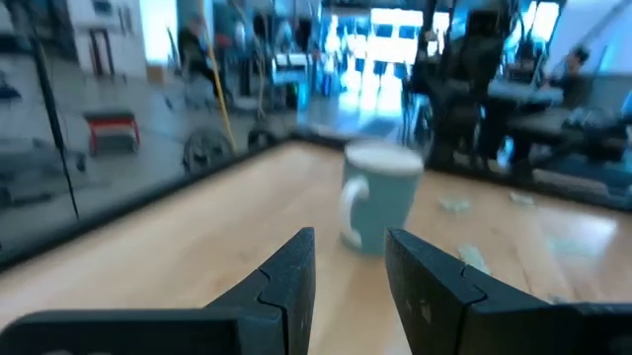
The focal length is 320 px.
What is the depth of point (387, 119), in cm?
516.1
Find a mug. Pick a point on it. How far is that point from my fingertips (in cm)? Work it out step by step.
Where the fingertips would meet: pixel (348, 236), depth ≈ 11.0 cm
Mug: pixel (382, 164), depth ≈ 35.6 cm
Ahead = object depth - fingertip depth = 35.6 - 11.0 = 24.6 cm
Right of the fingertips ≈ 6.1 cm
Down from the fingertips ≈ -3.8 cm
Total distance = sqrt(ahead^2 + right^2 + down^2) = sqrt(24.6^2 + 6.1^2 + (-3.8)^2) = 25.6 cm
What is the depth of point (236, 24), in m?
4.572
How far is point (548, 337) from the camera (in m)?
0.040
